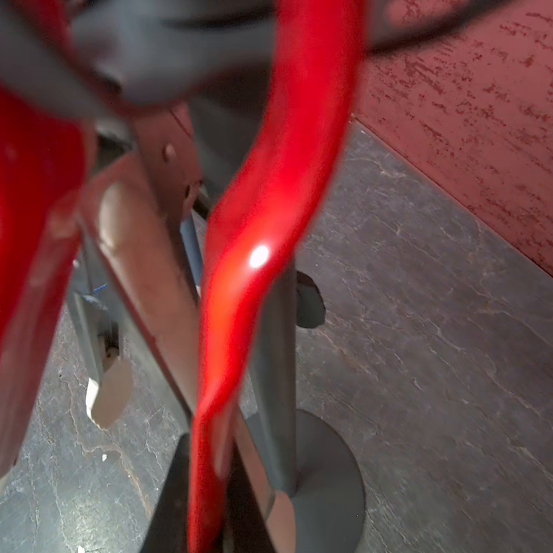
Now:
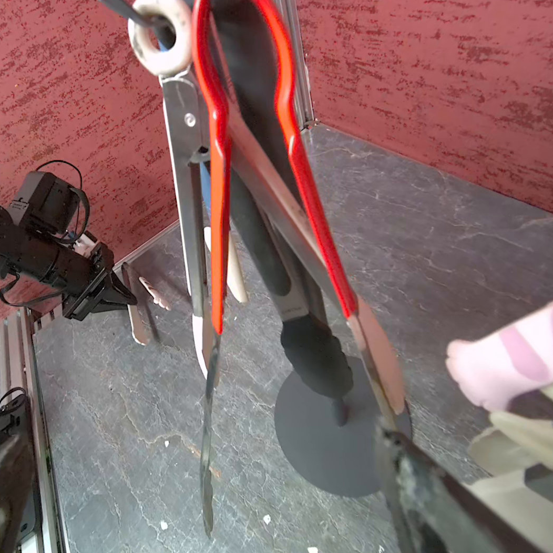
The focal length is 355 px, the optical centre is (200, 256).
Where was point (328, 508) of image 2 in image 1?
out of view
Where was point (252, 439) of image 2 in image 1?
hidden
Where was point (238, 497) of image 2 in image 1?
hidden
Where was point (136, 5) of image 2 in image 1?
moved
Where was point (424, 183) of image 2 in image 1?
[455, 230]
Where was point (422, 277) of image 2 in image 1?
[425, 347]
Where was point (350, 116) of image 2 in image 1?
[392, 123]
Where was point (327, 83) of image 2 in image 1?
[376, 78]
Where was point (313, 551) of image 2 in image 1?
out of view
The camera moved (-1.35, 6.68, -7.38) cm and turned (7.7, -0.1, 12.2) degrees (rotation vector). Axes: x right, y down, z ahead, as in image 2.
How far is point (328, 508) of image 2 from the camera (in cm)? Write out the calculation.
Same point in image 1: out of view, so can't triangulate
Estimated depth ≈ 35.0 cm
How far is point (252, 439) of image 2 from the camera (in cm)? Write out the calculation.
Same point in image 1: hidden, so can't triangulate
Estimated depth ≈ 41.5 cm
